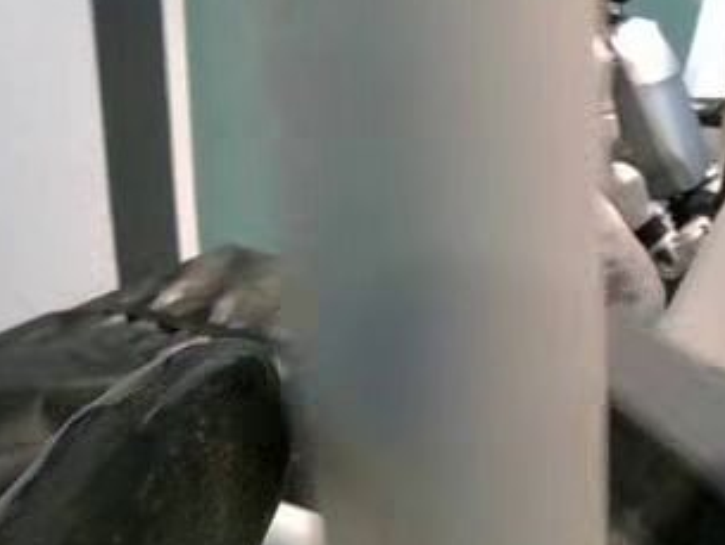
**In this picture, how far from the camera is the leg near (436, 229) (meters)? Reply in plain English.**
The distance between the lens and the leg near (436, 229) is 0.079 m.

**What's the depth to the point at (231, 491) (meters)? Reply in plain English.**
The point at (231, 491) sits 0.084 m from the camera.

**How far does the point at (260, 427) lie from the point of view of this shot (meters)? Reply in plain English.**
The point at (260, 427) lies at roughly 0.090 m from the camera.

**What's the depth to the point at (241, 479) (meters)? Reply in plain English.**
The estimated depth of the point at (241, 479) from the camera is 0.086 m.

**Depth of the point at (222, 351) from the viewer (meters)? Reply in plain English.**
The point at (222, 351) lies at roughly 0.093 m from the camera.

